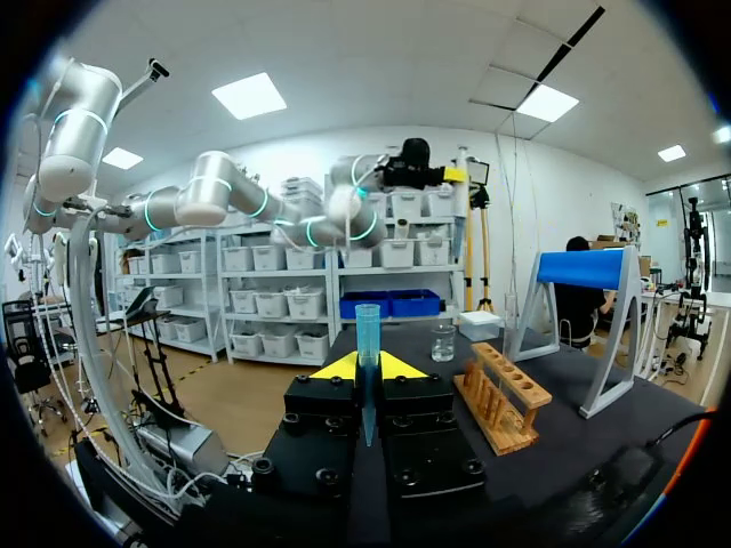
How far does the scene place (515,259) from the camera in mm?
2486

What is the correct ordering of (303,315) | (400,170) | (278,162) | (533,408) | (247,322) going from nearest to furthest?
1. (533,408)
2. (400,170)
3. (303,315)
4. (247,322)
5. (278,162)

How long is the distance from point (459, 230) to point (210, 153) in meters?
0.60

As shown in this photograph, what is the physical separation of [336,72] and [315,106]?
572 mm

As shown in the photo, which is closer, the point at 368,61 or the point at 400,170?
the point at 400,170

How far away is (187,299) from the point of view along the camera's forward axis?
258.5 cm

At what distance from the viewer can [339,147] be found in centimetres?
256.8

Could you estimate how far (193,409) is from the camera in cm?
117.6

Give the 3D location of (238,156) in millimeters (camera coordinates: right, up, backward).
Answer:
(-1757, 1457, -2622)

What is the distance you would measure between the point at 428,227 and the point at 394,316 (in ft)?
2.91

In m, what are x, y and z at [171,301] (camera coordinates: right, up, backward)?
(-2.522, -0.451, -2.274)

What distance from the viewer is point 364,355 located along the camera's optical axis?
10.6cm

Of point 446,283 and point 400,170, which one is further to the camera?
point 446,283

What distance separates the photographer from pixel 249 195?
0.61 metres

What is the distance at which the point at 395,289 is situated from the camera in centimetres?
256.6

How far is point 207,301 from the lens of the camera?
208.2 centimetres

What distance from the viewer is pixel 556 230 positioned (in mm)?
2474

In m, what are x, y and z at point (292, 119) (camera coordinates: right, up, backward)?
(-0.874, 1.666, -2.263)

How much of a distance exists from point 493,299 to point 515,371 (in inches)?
98.76

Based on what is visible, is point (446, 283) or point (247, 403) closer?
point (247, 403)

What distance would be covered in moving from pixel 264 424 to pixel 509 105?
11.757 ft

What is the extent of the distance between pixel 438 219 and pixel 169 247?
3442mm

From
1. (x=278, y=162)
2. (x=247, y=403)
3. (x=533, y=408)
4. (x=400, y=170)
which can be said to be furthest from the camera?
(x=278, y=162)
